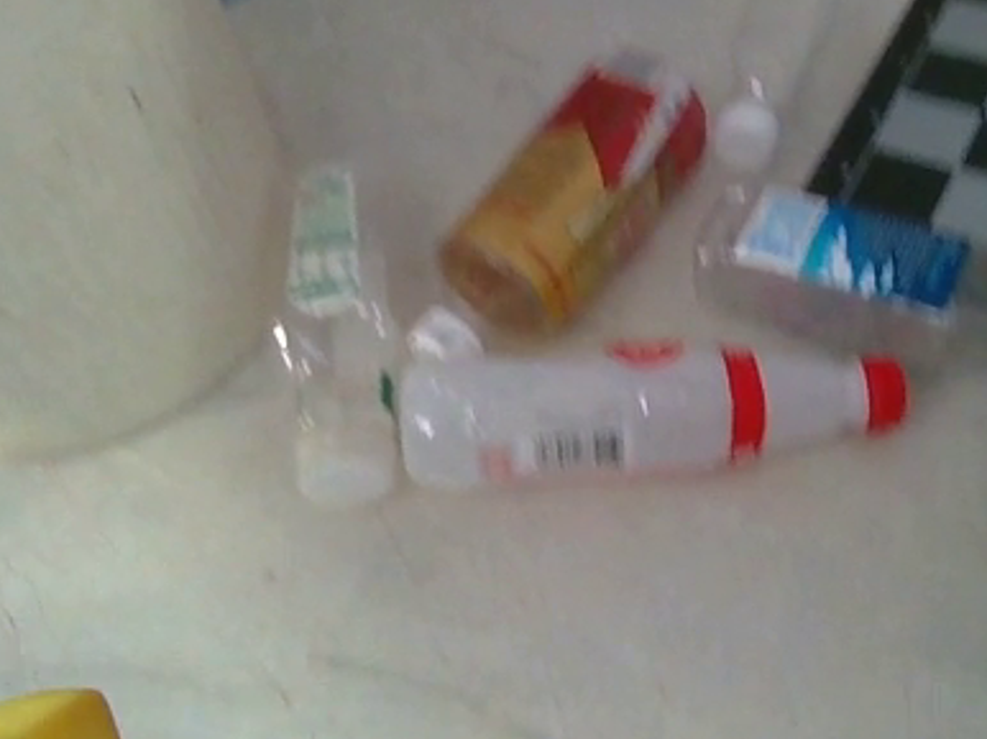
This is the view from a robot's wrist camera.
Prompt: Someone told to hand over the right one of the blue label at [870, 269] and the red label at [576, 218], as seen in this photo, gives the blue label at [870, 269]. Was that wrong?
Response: no

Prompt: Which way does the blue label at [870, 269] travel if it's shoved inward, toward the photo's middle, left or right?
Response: left

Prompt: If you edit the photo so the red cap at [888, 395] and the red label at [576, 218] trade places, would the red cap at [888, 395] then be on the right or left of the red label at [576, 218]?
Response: left

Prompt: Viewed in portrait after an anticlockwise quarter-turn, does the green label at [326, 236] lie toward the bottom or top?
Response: bottom

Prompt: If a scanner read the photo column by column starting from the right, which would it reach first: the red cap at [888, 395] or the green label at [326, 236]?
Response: the red cap

